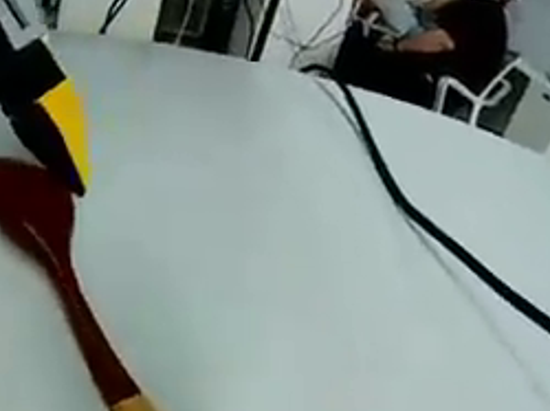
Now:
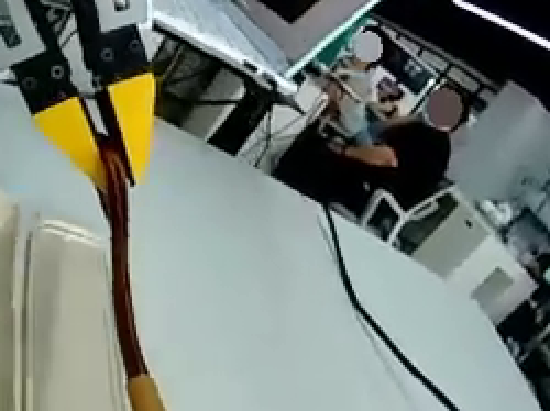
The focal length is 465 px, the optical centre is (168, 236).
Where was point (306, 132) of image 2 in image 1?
[350, 35]
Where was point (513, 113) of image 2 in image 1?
out of view
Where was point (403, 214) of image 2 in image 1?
[476, 98]
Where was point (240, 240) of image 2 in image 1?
[168, 144]
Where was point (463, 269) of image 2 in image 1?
out of view
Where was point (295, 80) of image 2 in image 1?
out of view
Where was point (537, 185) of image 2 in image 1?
out of view
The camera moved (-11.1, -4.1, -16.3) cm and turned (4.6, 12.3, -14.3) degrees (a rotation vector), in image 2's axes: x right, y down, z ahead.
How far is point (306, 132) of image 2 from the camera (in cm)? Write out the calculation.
Same point in image 1: (350, 35)
Lens distortion: too large to triangulate
Depth ≈ 213.7 cm
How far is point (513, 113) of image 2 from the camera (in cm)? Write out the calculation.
Same point in image 1: out of view, so can't triangulate
Depth ≈ 398.1 cm
